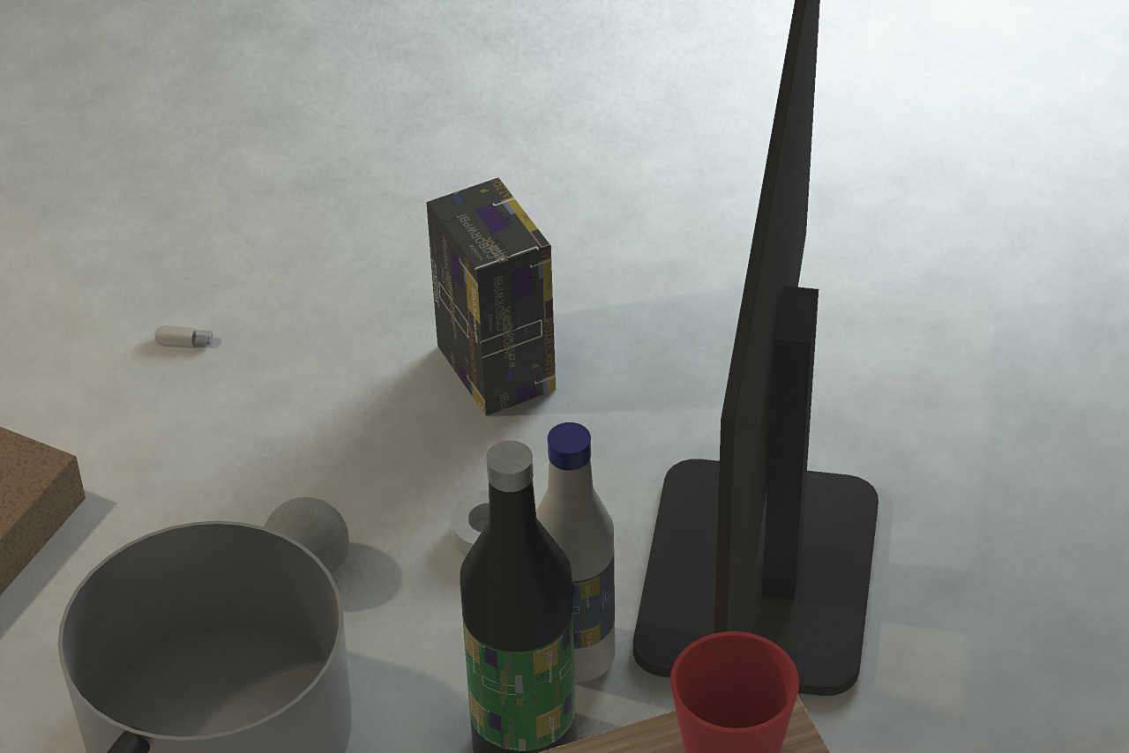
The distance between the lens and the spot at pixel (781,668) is 151 centimeters.
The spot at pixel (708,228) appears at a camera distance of 227 centimeters.
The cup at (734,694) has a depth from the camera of 154 centimeters.
